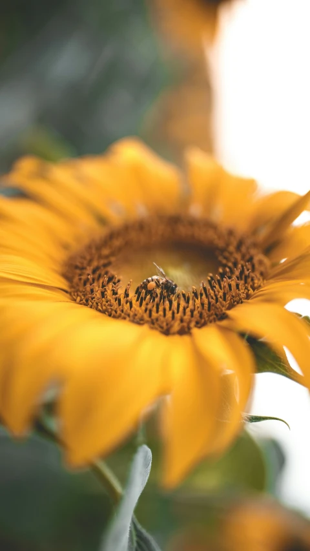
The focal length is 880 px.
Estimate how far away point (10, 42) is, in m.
0.478
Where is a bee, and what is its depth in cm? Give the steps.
Pixel: (159, 283)
Endpoints: (144, 279), (177, 287)
Size in pixels = sqrt((177 - 144)^2 + (287 - 279)^2) = 34 px
Actual size: about 1.3 cm
Depth = focal length * actual size / size in pixels = 880 * 1.3 / 34 = 33.6 cm
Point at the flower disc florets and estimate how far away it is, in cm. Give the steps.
Pixel: (157, 301)
Endpoints: (66, 278), (266, 270)
Size in pixels = sqrt((266 - 66)^2 + (278 - 270)^2) = 200 px
Actual size: about 8.3 cm
Depth = focal length * actual size / size in pixels = 880 * 8.3 / 200 = 36.5 cm
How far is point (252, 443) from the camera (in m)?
0.384
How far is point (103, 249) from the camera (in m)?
0.412
